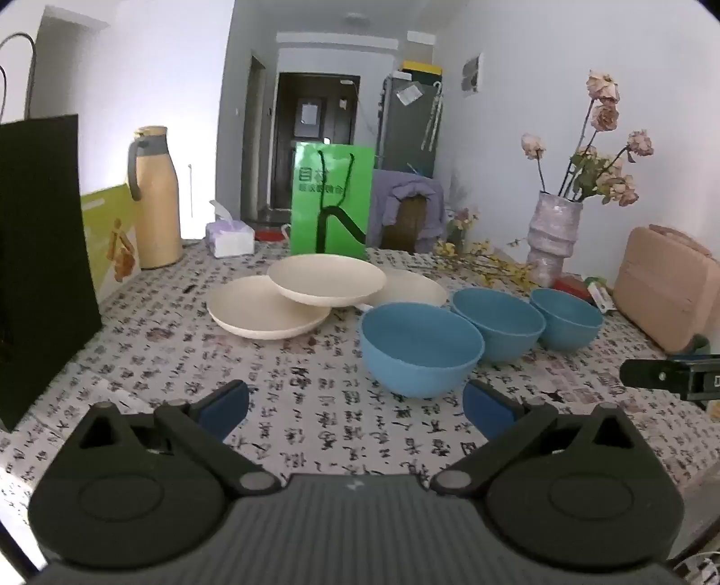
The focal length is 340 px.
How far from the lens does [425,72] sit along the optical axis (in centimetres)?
288.2

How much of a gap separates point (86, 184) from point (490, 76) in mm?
3913

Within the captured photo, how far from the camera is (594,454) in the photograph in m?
0.06

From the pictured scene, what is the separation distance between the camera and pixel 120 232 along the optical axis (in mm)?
550

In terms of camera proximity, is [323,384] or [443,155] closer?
[323,384]

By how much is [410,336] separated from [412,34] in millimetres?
4242

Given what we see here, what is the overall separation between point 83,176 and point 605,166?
4.14m

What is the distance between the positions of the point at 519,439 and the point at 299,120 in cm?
542.6

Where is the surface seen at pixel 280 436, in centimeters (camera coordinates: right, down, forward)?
(-7.8, 14.1, 32.0)

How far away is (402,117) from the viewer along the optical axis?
301.5 centimetres

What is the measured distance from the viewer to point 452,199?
266.9 centimetres

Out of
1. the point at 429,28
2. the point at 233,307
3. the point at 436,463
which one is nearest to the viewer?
the point at 436,463

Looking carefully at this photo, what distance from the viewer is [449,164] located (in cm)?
276.8

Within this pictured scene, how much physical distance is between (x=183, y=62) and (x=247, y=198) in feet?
6.75

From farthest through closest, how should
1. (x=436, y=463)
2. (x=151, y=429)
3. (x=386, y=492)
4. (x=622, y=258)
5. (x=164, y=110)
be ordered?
(x=164, y=110) → (x=622, y=258) → (x=436, y=463) → (x=151, y=429) → (x=386, y=492)

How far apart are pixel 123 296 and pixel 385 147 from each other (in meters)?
3.12

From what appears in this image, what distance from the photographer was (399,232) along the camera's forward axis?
4.749 feet

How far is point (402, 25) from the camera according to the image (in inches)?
122.67

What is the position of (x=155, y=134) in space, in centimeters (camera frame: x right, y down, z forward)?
(-44.6, -36.7, 58.1)

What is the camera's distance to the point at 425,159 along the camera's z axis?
3.20m

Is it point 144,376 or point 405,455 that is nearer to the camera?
point 405,455

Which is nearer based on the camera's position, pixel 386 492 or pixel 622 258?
pixel 386 492

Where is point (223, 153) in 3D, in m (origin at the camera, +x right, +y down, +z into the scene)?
(-1.273, -1.401, 2.830)
